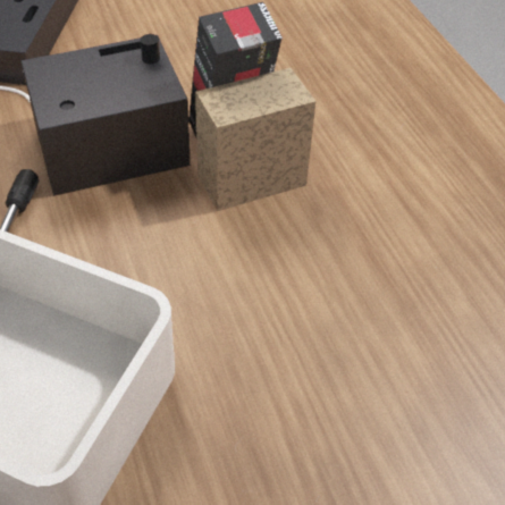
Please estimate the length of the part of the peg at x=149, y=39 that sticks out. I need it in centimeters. 2.1
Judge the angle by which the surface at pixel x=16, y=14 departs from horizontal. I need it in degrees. 1
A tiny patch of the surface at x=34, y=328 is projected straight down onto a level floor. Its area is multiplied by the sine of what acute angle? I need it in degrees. 90
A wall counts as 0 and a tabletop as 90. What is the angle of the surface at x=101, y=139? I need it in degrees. 0
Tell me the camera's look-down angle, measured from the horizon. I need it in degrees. 49
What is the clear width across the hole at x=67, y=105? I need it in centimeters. 1.3
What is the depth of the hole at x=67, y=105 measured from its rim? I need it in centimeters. 0.4
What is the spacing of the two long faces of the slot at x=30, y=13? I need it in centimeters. 1.0
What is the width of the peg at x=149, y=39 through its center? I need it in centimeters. 1.7
